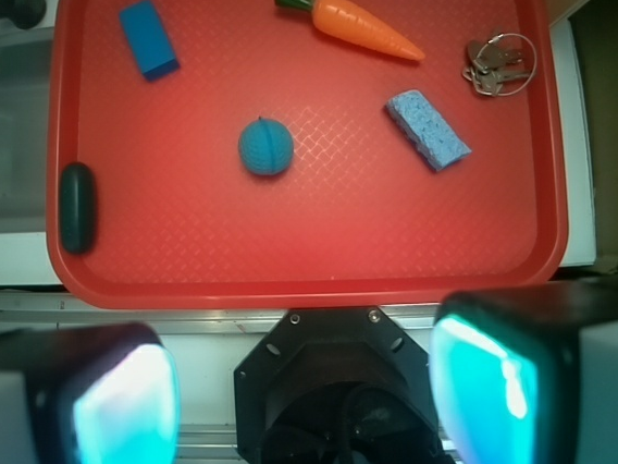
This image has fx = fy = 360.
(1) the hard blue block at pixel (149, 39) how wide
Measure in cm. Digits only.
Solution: 3.0
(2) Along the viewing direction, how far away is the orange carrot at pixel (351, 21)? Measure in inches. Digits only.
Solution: 10.7
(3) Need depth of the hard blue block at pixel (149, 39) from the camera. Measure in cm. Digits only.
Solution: 27.4
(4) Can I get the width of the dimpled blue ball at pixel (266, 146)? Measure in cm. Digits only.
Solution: 3.8
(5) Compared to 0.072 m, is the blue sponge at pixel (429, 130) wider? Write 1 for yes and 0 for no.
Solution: 0
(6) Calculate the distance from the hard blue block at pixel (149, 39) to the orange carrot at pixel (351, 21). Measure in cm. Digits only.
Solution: 15.9
